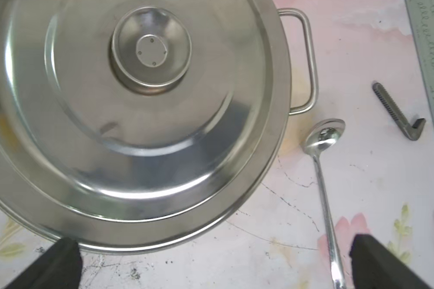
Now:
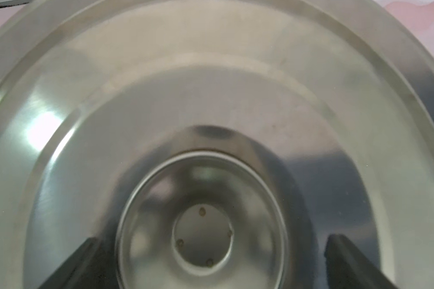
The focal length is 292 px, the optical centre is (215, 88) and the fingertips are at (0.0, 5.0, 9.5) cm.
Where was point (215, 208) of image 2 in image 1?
[159, 38]
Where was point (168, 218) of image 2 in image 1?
[134, 40]
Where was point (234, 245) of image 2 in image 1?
[166, 57]
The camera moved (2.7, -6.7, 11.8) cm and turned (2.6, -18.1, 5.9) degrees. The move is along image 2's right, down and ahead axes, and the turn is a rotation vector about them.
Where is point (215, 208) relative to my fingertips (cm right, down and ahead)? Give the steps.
Match in image 1: (159, 38)
Lens distortion: small, but non-square pixels can throw off triangulation
Depth ≈ 10.7 cm
Right of the camera ≈ 0.0 cm
Down from the camera ≈ 4.1 cm
Offset = (right, down, depth) − fingertips = (0.0, 4.1, 10.7) − (0.0, 5.0, 9.5) = (0.0, -0.9, 1.2) cm
Between the fingers? maybe
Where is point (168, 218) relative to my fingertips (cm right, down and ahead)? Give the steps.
Match in image 1: (134, 40)
Lens distortion: small, but non-square pixels can throw off triangulation
Depth ≈ 10.5 cm
Right of the camera ≈ -1.7 cm
Down from the camera ≈ 4.4 cm
Offset = (right, down, depth) − fingertips = (-1.7, 4.4, 10.5) − (0.0, 5.0, 9.5) = (-1.7, -0.6, 1.0) cm
Between the fingers? maybe
